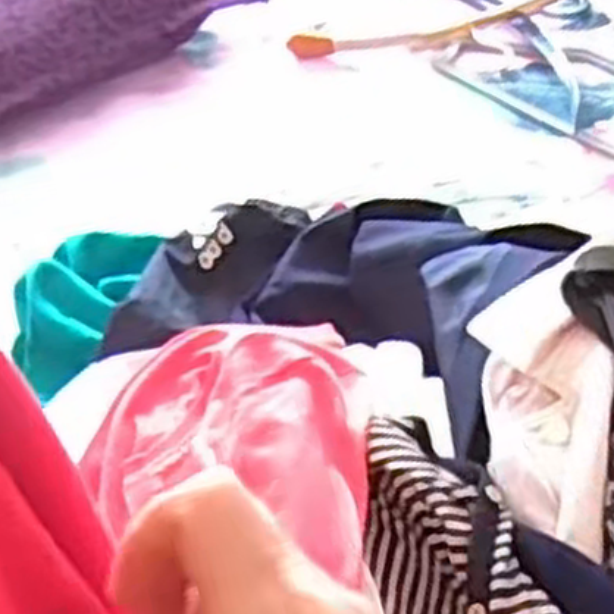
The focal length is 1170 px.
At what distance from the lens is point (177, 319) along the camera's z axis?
91.8cm

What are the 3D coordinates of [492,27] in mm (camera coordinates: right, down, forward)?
(203, -306, 1254)

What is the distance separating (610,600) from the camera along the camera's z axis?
678mm

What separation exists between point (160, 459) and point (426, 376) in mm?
217

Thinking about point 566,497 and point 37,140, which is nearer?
point 566,497

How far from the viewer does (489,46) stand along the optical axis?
1.233 m

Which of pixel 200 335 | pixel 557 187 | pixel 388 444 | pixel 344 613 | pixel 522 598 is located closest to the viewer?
pixel 344 613

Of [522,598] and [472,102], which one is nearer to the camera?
[522,598]

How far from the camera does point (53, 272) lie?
1028mm

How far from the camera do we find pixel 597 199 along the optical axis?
108.4 cm

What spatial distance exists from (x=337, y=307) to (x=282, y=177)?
8.52 inches

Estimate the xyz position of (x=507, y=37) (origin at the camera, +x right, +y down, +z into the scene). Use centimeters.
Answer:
(21.7, -29.1, 124.0)

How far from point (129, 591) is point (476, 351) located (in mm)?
548

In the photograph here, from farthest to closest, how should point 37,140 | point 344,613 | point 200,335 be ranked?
point 37,140 > point 200,335 > point 344,613

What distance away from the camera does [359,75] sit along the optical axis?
4.060ft

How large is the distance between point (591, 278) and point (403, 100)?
0.482 metres

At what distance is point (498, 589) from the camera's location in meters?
0.691

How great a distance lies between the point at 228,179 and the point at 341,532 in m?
0.530

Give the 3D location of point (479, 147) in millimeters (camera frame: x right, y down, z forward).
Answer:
(173, -160, 1154)

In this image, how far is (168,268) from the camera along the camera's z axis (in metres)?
0.969

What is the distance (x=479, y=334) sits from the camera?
816 millimetres

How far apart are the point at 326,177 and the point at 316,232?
17.0 cm
